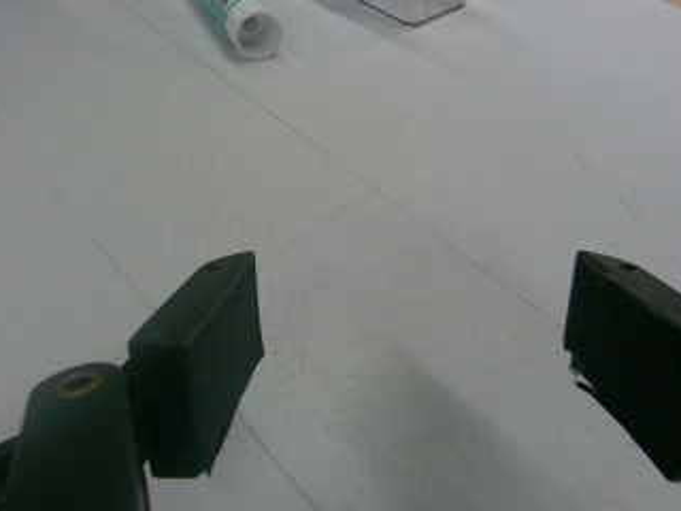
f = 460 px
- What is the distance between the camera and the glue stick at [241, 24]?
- It's 226mm away.
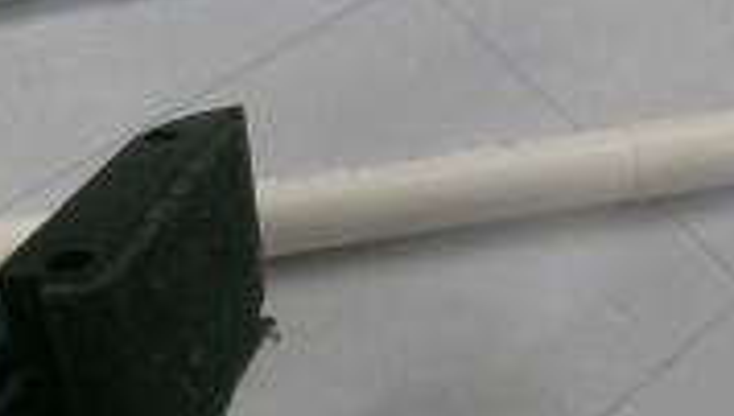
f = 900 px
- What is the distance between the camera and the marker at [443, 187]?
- It's 151mm away.
